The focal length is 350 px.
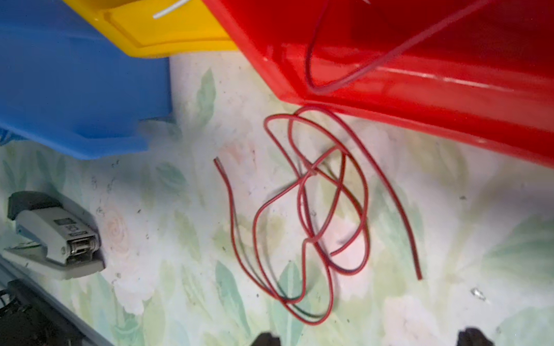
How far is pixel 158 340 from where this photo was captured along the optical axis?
0.318 metres

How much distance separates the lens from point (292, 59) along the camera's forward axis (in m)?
0.115

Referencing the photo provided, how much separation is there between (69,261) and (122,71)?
0.205m

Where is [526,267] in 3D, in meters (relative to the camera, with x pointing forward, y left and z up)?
(0.110, -0.089, -0.032)

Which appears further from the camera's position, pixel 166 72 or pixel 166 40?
pixel 166 72

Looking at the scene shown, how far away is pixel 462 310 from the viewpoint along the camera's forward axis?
13.0 cm

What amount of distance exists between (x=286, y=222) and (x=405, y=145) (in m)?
0.082

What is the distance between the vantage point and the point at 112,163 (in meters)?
0.326

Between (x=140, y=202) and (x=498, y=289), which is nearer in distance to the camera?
(x=498, y=289)

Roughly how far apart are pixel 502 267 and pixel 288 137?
11.2 cm

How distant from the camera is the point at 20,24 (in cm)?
18.5

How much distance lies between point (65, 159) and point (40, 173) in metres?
0.076

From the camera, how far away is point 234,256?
0.754 ft

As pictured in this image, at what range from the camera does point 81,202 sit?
38.3 centimetres

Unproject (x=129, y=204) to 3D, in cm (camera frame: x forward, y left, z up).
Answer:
(31.5, 11.1, -2.2)

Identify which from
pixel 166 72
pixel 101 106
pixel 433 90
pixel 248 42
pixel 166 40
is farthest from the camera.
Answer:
pixel 166 72

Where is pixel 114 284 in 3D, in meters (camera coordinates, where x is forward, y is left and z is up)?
(0.361, 0.137, -0.090)

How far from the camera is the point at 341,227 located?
16.7cm

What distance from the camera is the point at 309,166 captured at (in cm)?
16.7

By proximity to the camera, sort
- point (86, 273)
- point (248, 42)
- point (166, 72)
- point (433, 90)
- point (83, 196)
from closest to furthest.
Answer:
1. point (433, 90)
2. point (248, 42)
3. point (166, 72)
4. point (86, 273)
5. point (83, 196)

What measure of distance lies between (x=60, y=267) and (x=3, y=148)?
254 millimetres

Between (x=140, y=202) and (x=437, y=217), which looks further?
(x=140, y=202)

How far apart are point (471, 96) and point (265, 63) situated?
68 mm
